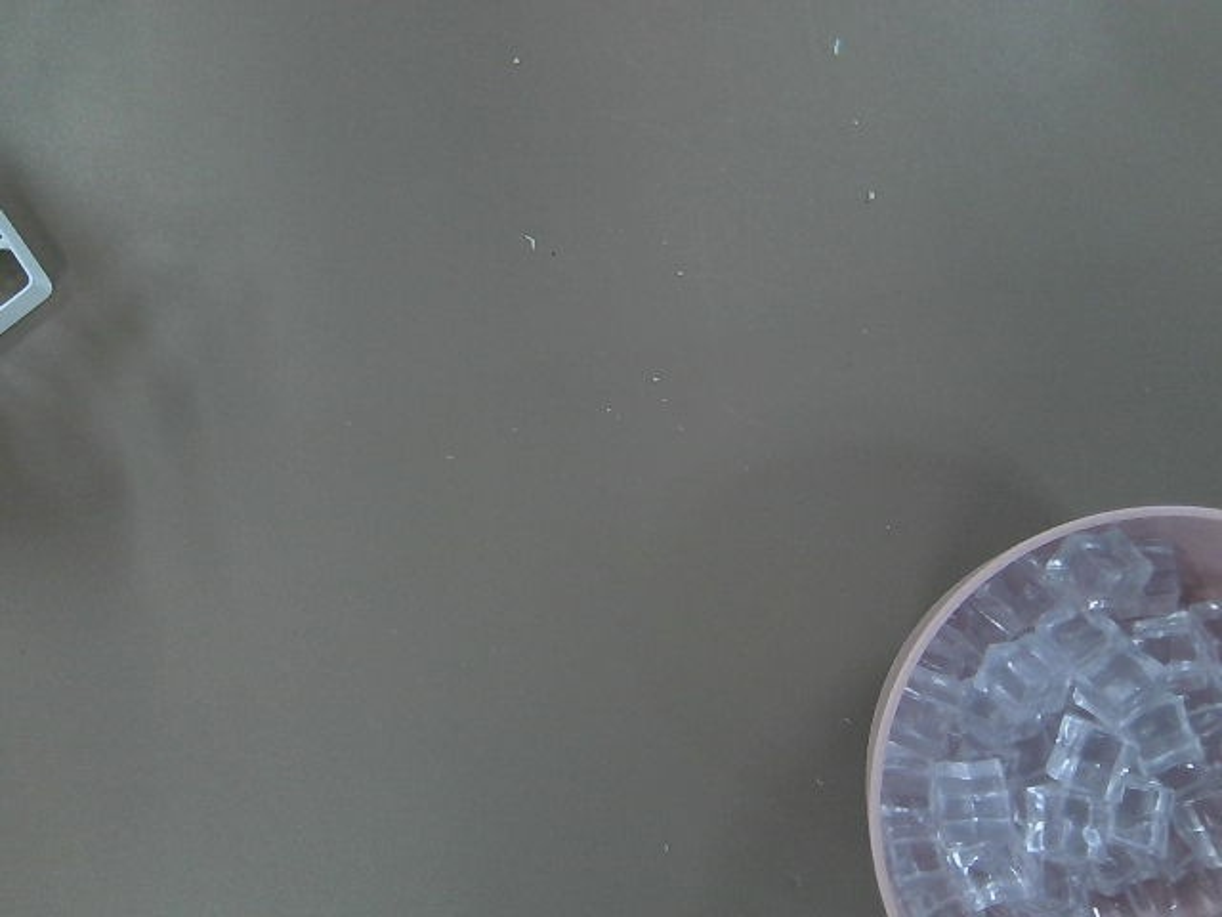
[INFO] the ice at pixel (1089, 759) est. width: 2.5 cm.
